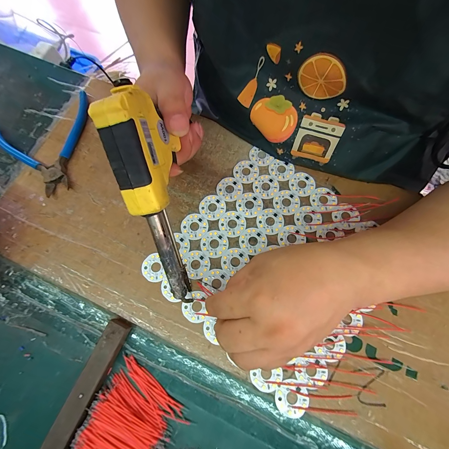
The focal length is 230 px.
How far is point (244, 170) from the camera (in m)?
0.279
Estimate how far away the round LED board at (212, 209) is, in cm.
26.9
